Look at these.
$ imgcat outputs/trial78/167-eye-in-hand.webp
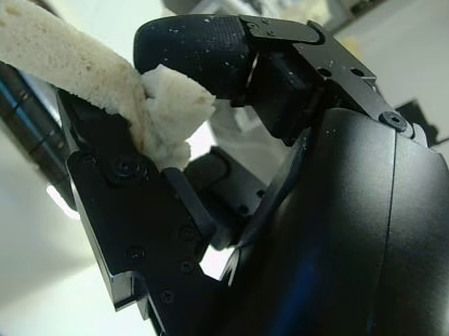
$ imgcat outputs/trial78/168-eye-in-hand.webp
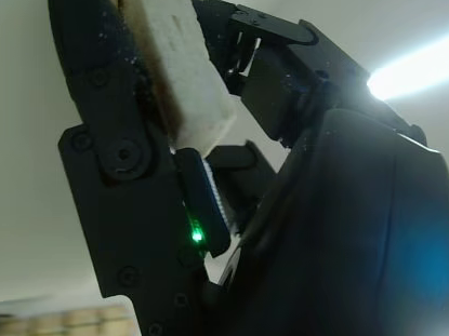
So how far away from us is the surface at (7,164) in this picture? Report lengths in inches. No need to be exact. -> 4
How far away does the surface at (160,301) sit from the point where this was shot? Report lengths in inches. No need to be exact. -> 3
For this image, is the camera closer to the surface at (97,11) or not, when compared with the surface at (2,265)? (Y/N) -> Y.
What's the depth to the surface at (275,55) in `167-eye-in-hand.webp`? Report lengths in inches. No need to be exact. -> 4
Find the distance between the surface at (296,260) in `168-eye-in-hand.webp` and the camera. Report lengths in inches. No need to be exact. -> 2
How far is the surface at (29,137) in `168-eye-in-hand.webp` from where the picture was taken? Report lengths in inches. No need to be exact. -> 4
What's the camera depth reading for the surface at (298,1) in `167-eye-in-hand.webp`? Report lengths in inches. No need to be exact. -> 68
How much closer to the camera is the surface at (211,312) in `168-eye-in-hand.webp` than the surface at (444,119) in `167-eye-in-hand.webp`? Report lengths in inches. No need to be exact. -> 134
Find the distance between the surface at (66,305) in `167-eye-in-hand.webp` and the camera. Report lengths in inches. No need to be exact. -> 12
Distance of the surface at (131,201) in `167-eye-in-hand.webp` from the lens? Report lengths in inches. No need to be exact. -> 3
